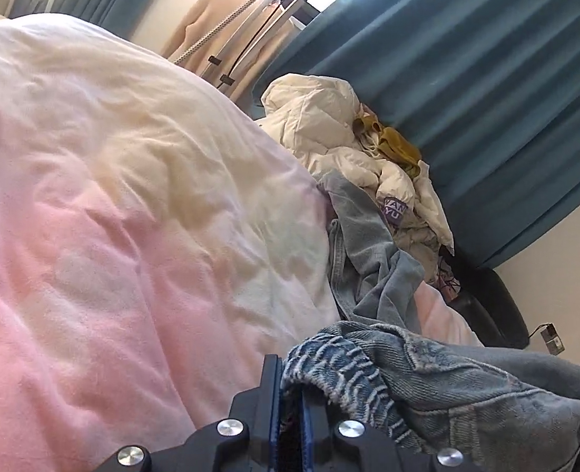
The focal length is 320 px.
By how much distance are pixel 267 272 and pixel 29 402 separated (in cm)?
21.4

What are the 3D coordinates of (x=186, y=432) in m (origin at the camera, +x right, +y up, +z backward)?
(-0.053, -0.098, -0.137)

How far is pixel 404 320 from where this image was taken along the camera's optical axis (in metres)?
0.30

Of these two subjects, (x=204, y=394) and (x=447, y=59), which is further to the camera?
(x=447, y=59)

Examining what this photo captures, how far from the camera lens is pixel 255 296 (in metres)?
0.25

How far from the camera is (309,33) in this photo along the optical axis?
1.09 meters

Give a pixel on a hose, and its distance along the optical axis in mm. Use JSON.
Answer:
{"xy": [230, 18], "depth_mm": 883}

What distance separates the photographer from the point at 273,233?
0.32m

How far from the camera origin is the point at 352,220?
39.2 cm

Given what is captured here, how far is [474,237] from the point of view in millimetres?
1684

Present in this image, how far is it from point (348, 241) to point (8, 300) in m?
0.34

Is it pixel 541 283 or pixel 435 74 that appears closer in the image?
pixel 435 74

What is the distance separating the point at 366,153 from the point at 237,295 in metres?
1.00

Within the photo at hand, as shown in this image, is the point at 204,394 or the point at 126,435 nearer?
the point at 126,435

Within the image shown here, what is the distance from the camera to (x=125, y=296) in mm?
159

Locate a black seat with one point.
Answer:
(491, 312)

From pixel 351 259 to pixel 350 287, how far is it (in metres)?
0.04

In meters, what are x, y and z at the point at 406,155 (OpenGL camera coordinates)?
(0.386, 0.279, -1.017)

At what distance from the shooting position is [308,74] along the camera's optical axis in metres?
1.20
